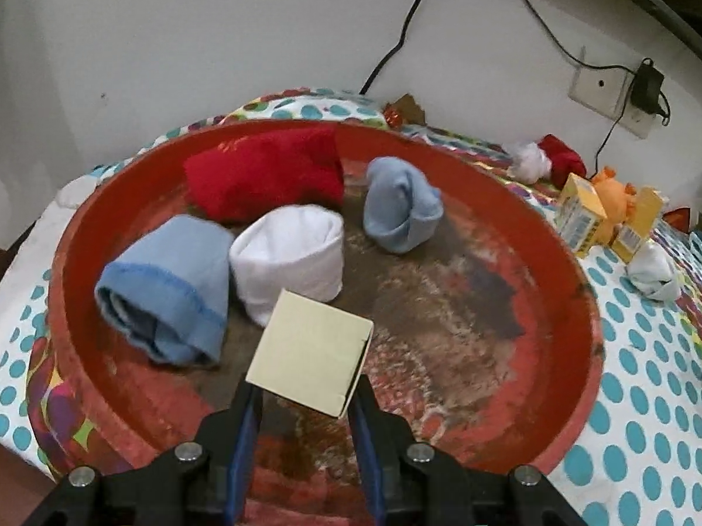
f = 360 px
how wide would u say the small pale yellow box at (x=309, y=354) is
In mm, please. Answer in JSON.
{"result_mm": 30}
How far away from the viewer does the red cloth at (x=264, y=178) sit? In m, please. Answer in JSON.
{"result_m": 0.222}
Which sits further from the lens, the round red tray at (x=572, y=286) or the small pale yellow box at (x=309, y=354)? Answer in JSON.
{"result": "round red tray"}
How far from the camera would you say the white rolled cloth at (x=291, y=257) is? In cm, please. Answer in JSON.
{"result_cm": 16.5}
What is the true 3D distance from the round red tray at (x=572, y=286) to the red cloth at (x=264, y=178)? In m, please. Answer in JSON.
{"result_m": 0.214}
